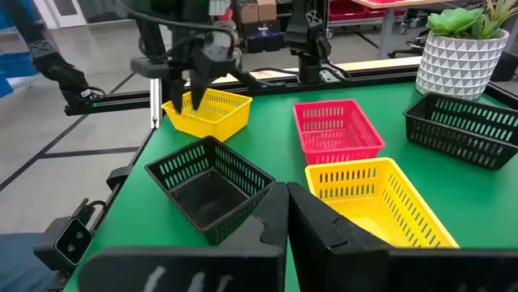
[request] If arms enter from the left and right edges of the photo and the nearer arm always does the grasp, should the left arm take the red basket at pixel (338, 136)?
A: no
B: yes
[reply] A: no
[request] Sorting the image centre and the red basket at pixel (338, 136) by x ascending, which comes first, the centre or the object?
A: the object
B: the centre
[reply] B: the centre
